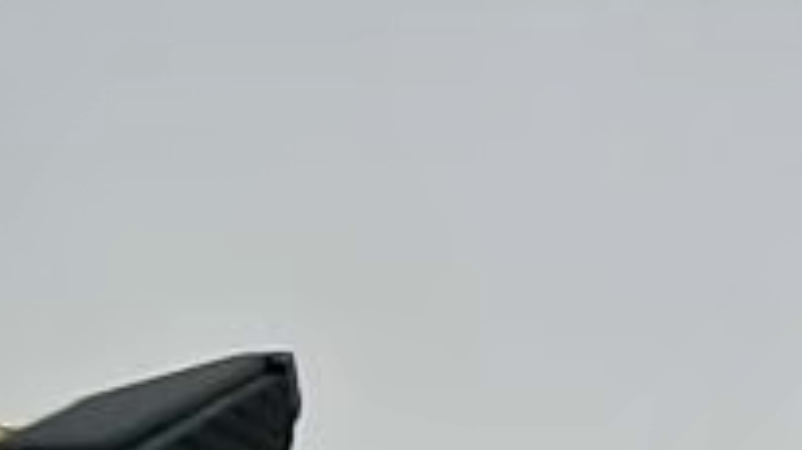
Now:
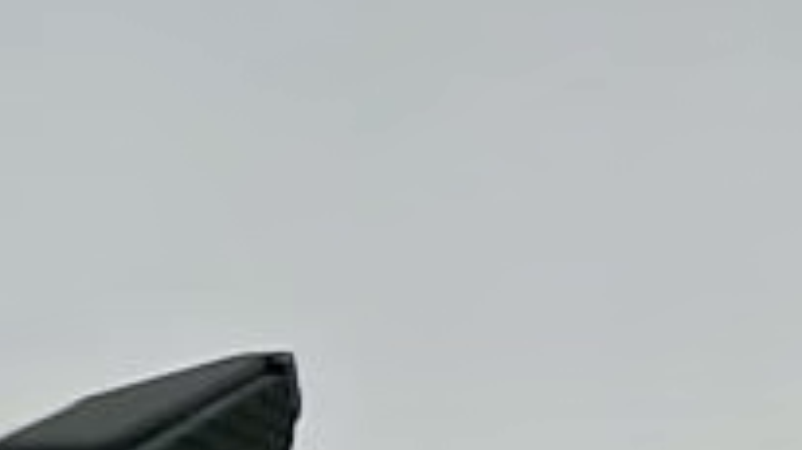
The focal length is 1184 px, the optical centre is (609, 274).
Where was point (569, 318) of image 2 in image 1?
out of view
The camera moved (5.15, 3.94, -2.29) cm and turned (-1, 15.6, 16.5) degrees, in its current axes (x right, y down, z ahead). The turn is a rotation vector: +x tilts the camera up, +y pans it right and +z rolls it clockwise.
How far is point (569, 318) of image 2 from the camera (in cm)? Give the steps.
In image 1: out of view, so can't triangulate
Estimated depth ≈ 70.6 cm
